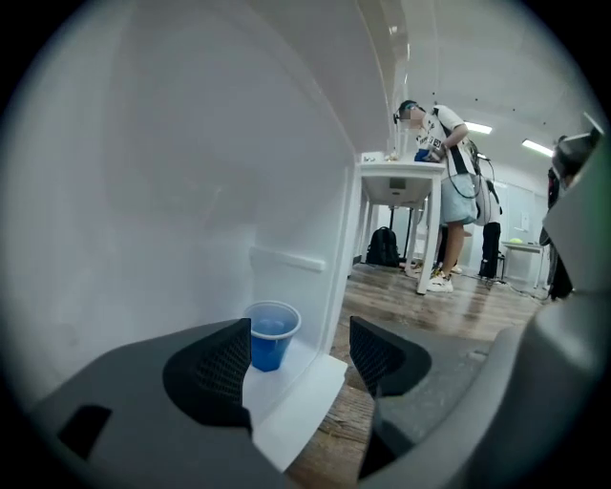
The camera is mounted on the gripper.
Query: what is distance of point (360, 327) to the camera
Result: 7.1 cm
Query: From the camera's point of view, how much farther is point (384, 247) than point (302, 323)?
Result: 144.2 cm
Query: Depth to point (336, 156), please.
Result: 15.7 cm
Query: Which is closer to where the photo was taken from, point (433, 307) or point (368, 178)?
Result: point (433, 307)
